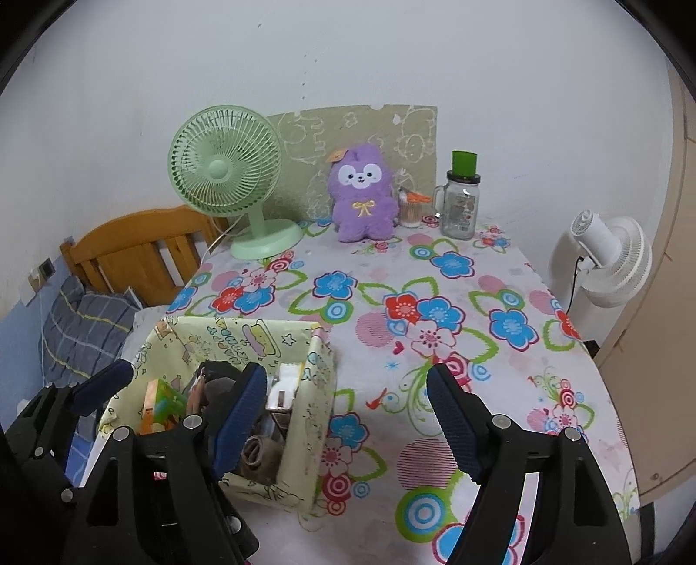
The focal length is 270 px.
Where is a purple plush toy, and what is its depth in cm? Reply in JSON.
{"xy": [363, 193], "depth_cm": 51.6}
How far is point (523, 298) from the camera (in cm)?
37.6
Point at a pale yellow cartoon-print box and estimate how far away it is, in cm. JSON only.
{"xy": [320, 382], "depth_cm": 21.6}
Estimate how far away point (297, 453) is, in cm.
15.2
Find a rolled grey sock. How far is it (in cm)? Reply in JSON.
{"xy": [256, 452], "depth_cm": 14.5}
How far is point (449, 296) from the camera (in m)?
0.398
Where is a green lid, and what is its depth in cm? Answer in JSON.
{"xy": [465, 164], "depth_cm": 44.4}
